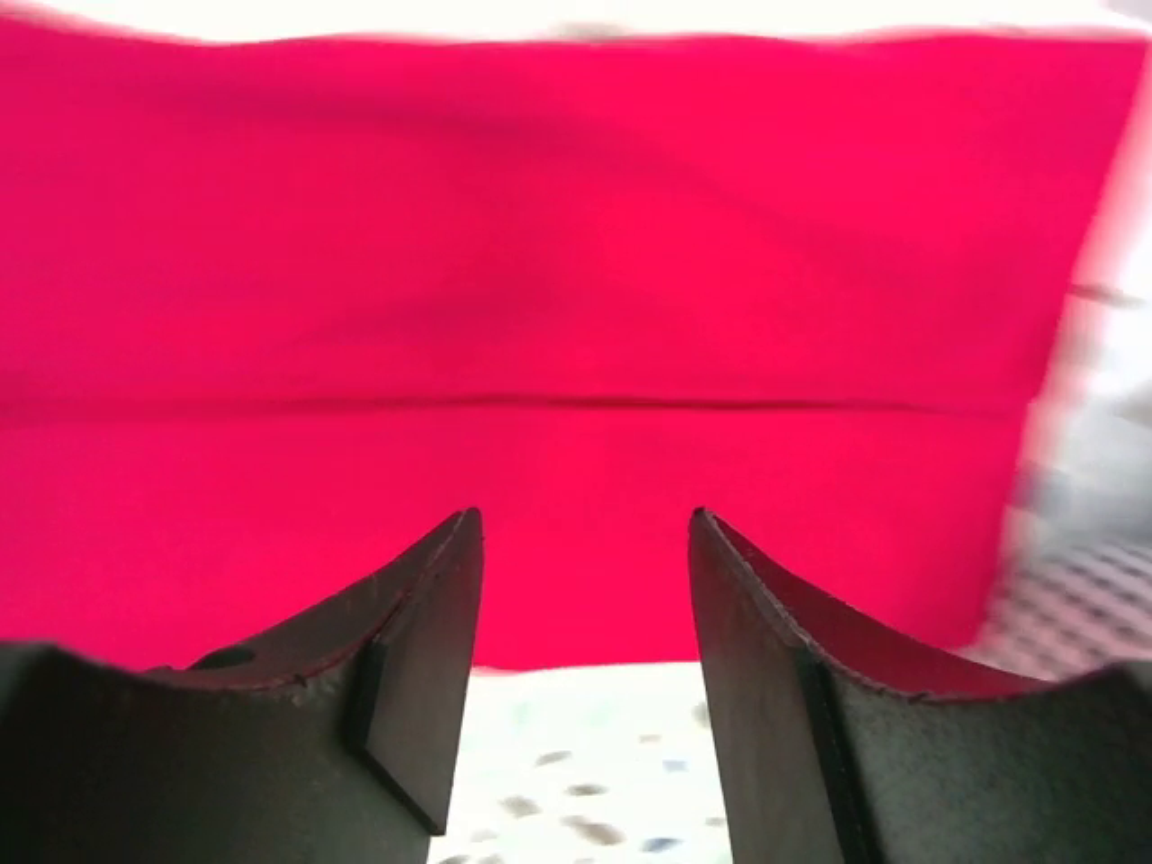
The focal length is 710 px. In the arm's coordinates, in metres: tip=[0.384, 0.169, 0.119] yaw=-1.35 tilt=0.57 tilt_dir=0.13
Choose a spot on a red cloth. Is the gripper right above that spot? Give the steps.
Red cloth: at (342, 292)
Going straight down, the gripper lands at: (570, 405)
Offset right in the image ≈ -0.073 m
Offset up in the image ≈ 0.039 m
Image right, in the arm's axes = (cos(yaw), sin(yaw)) = (cos(-1.35), sin(-1.35)) = (0.219, -0.976)
Image up, in the arm's axes = (-sin(yaw), cos(yaw)) = (0.976, 0.219)
Move = offset right × image right + offset up × image up = -0.073 × (0.219, -0.976) + 0.039 × (0.976, 0.219) = (0.022, 0.080) m
New position = tip + move = (0.384, 0.169) + (0.022, 0.080) = (0.406, 0.249) m
Distance to move = √(0.022² + 0.080²) = 0.083 m
Lined up (within 0.02 m)? 0.083 ≥ 0.02, so no
